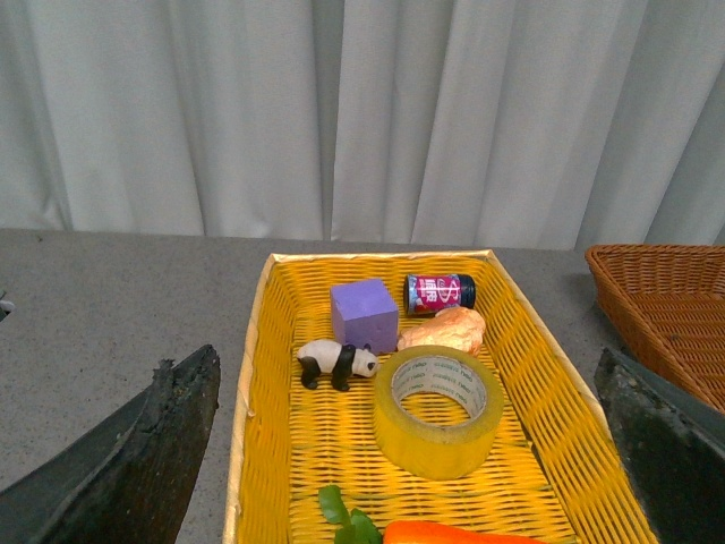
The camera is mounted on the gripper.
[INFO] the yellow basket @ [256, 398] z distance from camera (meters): 0.366
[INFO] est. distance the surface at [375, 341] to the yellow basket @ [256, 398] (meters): 0.148
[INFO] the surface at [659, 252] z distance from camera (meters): 0.599
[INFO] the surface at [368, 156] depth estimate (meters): 0.618
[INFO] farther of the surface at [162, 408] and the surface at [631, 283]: surface at [631, 283]
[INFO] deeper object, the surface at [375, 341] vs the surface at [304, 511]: surface at [375, 341]
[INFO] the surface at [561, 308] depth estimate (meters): 0.586
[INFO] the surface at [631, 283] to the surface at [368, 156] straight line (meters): 0.394
